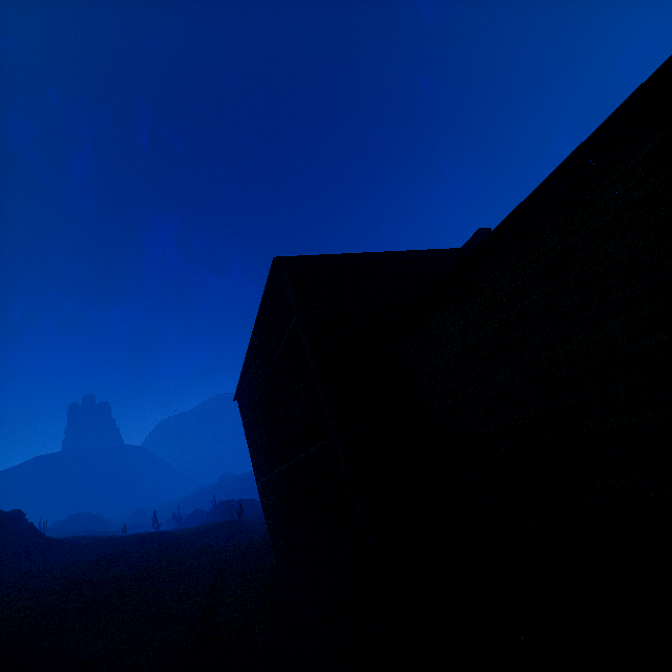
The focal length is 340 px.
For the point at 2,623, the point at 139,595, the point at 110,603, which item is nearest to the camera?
the point at 2,623

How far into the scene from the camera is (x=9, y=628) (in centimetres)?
1355

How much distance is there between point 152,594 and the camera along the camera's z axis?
20047mm

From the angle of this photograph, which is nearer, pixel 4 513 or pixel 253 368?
pixel 253 368

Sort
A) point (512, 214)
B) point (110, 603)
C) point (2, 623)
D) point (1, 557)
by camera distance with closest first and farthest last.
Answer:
point (512, 214)
point (2, 623)
point (110, 603)
point (1, 557)

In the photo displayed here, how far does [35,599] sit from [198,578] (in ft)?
30.7

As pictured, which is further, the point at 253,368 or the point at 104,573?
the point at 104,573

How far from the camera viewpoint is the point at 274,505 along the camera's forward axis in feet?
61.2

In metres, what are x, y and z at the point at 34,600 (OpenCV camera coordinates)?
(-15.93, 13.94, 17.73)

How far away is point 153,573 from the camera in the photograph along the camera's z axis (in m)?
24.2

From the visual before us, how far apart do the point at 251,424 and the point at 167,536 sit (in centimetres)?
3255

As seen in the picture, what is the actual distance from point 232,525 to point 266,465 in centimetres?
3310

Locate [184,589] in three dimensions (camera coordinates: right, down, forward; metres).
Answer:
(-9.67, 16.17, 21.42)

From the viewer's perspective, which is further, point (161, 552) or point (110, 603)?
point (161, 552)

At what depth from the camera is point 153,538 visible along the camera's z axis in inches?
1628

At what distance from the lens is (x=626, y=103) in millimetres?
4309

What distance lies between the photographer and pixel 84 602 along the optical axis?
17.6 m

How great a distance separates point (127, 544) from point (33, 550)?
27.8ft

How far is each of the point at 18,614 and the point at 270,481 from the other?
12004mm

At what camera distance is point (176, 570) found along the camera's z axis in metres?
25.0

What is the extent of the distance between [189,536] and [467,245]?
4520cm

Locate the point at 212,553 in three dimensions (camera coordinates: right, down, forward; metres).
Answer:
(-11.14, 19.68, 30.34)

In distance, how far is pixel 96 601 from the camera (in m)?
18.0
